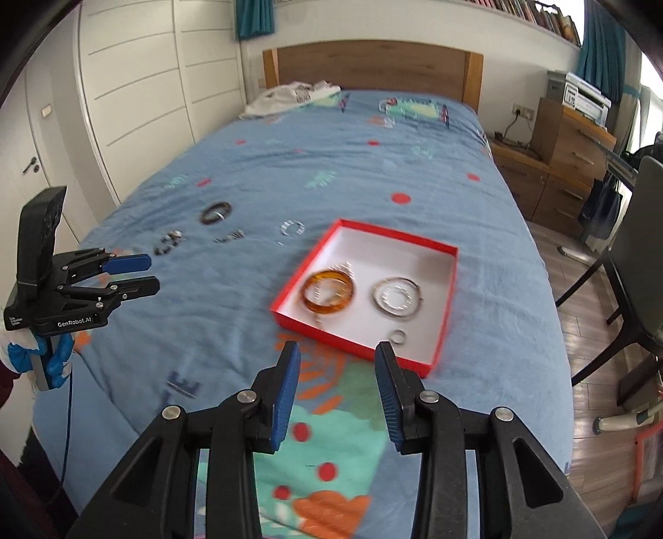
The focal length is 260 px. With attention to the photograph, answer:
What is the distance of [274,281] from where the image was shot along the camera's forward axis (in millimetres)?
372

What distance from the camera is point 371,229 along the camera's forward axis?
408 millimetres

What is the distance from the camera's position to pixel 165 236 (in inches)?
18.75

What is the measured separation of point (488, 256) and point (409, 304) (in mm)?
191

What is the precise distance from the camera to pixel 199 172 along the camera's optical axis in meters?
0.705

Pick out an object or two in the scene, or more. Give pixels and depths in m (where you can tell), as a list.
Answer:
- small ring (399, 336)
- beaded bracelet (168, 244)
- red box (450, 290): 0.324 m
- dark bangle (216, 212)
- silver bracelet (292, 229)
- amber bangle (330, 291)

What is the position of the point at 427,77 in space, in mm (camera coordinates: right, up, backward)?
(581, 1323, -1174)

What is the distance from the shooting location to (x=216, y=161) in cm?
75.8

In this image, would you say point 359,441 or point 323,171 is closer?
point 359,441

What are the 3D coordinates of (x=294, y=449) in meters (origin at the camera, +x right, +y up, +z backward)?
(-0.045, -0.173, -0.221)

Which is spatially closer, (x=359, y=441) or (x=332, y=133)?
(x=359, y=441)

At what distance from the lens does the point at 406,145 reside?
77.8 centimetres

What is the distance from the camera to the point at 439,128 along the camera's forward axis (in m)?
0.985

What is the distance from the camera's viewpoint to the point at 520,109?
1096 mm

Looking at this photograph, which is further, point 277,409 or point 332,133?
point 332,133

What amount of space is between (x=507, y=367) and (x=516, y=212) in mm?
477

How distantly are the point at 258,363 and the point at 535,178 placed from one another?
5.577 ft

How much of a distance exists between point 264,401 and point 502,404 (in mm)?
286
